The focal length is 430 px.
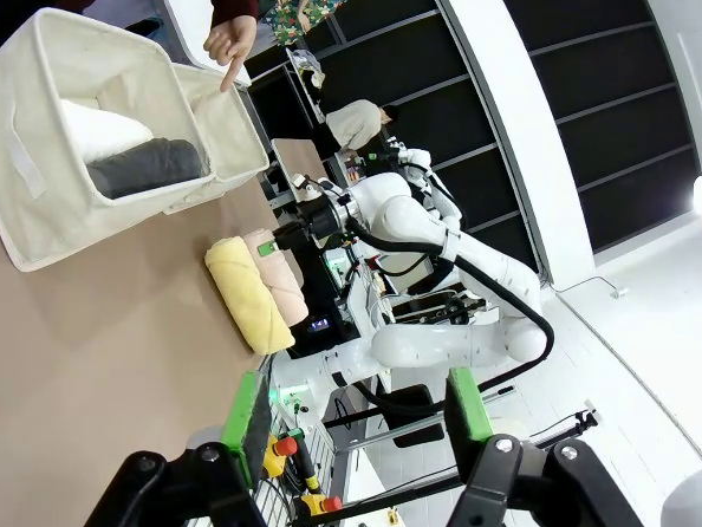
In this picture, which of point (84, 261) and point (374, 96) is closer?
point (84, 261)

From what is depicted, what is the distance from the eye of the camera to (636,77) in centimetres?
356.6

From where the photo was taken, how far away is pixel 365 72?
3885mm

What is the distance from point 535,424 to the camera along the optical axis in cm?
282.4

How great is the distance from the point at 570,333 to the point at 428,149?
2256mm

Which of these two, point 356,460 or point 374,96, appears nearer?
point 356,460

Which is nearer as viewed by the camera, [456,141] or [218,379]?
[218,379]

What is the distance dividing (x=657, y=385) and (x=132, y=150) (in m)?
3.377

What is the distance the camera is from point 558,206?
4.047 meters

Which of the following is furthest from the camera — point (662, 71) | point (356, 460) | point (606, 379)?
point (662, 71)

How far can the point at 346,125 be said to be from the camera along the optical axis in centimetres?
345.1

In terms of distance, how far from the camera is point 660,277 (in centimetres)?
354.0

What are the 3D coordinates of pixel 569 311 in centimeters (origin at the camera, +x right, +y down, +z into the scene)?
(216.7, 46.9, 387.9)

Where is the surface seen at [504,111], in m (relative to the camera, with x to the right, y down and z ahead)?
(1.466, -1.462, 3.775)

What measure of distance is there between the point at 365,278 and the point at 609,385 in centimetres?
206.6

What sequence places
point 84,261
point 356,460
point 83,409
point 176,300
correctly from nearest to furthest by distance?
point 83,409 → point 84,261 → point 176,300 → point 356,460

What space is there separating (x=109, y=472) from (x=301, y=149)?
213.4 cm

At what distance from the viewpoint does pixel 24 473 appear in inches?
9.83

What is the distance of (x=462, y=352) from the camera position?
0.978 m

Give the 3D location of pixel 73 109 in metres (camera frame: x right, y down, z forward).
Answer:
(-0.305, -0.171, 0.383)

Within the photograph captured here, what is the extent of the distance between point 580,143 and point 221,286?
14.066ft

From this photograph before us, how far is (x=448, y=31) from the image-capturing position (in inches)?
145.48

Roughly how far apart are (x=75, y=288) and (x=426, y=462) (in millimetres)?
2907
